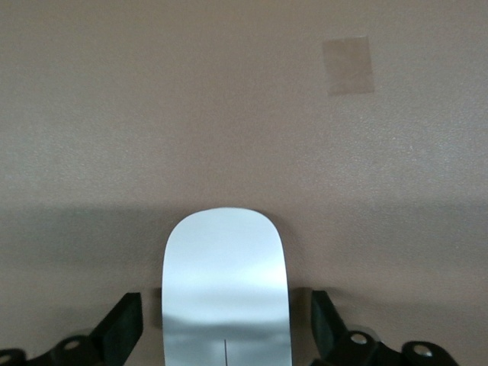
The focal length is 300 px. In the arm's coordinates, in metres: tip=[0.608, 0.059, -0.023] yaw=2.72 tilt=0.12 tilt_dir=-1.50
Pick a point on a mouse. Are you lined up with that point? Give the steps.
Mouse: at (226, 286)
Going straight down, the gripper lands at: (227, 298)
Error right in the image ≈ 0.004 m
Error up in the image ≈ 0.016 m
Image right, in the arm's axes = (cos(yaw), sin(yaw)) = (cos(2.72), sin(2.72)) = (-0.912, 0.409)
Image up, in the arm's axes = (-sin(yaw), cos(yaw)) = (-0.409, -0.912)
Move = error right × image right + error up × image up = 0.004 × (-0.912, 0.409) + 0.016 × (-0.409, -0.912) = (-0.010, -0.013) m
Goal = tip + move = (0.608, 0.059) + (-0.010, -0.013) = (0.598, 0.046) m
Distance to move = √((-0.010)² + (-0.013)²) = 0.016 m
Lined up (within 0.02 m)? 0.016 < 0.02, so yes
